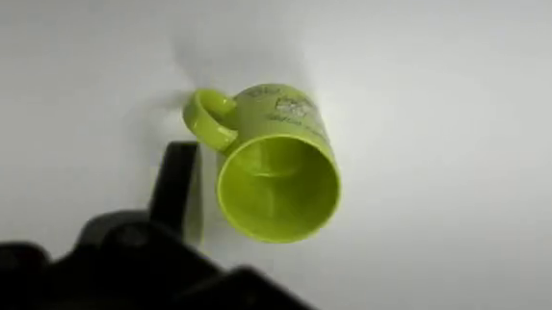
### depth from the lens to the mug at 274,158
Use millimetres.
~561 mm.

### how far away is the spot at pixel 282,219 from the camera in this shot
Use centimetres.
~52.1 cm.

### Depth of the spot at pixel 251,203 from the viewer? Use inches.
~20.6 in.

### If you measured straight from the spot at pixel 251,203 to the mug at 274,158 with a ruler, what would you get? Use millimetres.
~53 mm.

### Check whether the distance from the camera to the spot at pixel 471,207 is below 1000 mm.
Yep.

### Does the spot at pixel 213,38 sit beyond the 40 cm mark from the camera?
Yep.

